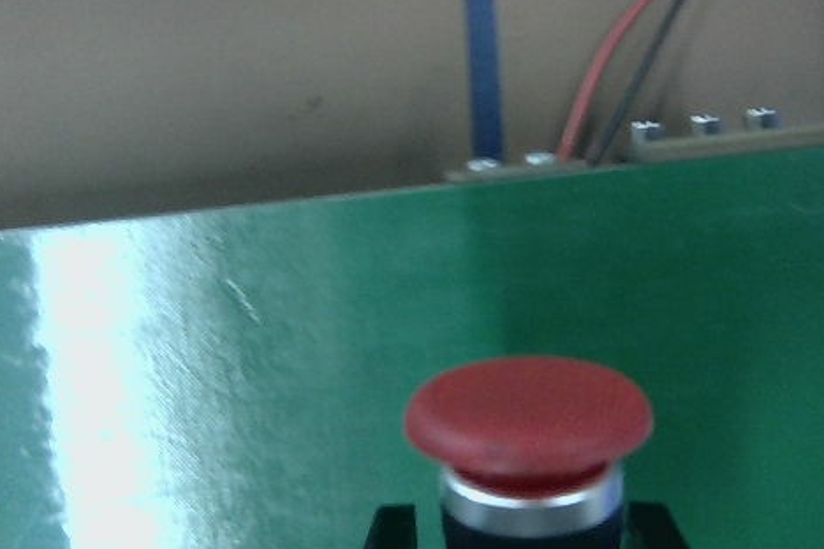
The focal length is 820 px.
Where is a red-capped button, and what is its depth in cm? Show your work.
Pixel: (530, 426)
Edges: (405, 426), (652, 426)
Span in pixels = 652 - 405 = 247 px
True span ~ 4.7 cm
Depth = focal length * true span / span in pixels = 820 * 4.7 / 247 = 15.6 cm
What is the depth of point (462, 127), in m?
0.28
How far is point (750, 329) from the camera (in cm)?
21.2
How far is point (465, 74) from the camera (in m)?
0.28
